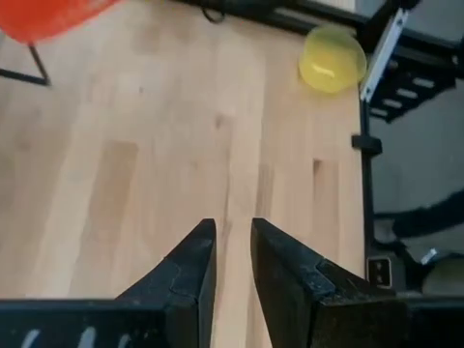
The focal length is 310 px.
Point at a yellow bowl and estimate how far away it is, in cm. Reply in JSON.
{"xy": [333, 61], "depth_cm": 56.7}
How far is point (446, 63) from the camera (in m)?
0.636
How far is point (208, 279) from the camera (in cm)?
7.1
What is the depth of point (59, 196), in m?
0.417
